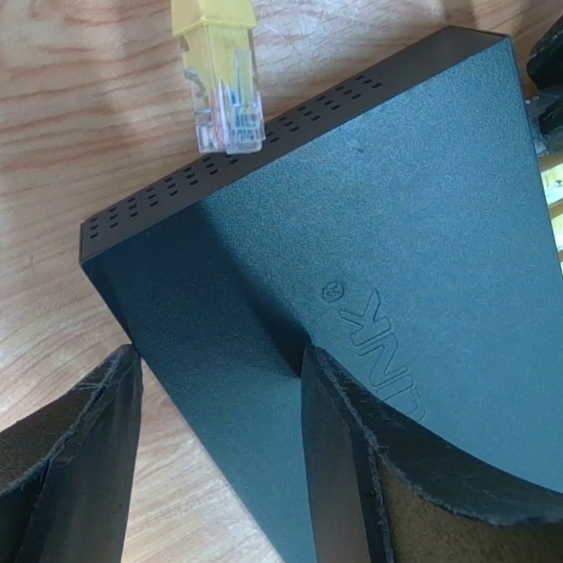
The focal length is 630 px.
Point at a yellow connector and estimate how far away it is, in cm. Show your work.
Location: (212, 8)
Opposite edges: (180, 45), (251, 39)
Apparent size = √((251 - 180)² + (45 - 39)²) = 71 px
Real size ≈ 1.3 cm
Depth = focal length · real size / apparent size = 630 · 1.3 / 71 = 11.5 cm
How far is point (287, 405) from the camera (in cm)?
15.6
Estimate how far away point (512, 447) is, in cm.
17.6
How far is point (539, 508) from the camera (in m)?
0.061
